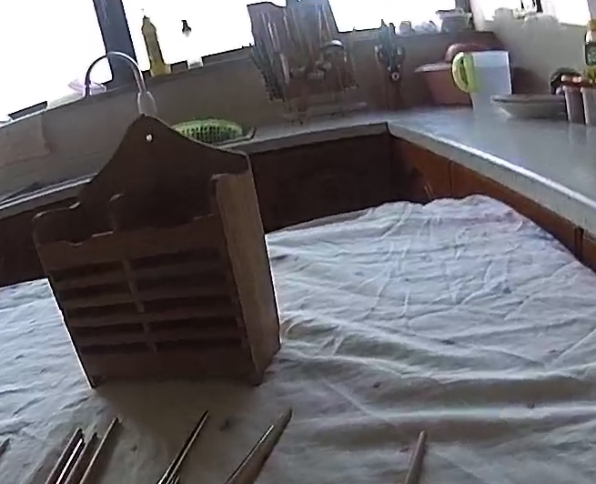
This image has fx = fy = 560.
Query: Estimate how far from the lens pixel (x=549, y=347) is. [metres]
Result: 0.324 m
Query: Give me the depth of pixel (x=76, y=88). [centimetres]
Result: 179.0 cm
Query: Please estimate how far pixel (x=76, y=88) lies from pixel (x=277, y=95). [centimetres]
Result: 71.2 cm
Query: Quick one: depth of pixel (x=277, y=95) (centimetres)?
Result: 162.2 cm
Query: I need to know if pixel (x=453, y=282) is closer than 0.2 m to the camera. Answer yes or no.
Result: no
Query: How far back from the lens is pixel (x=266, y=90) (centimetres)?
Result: 175.6 cm
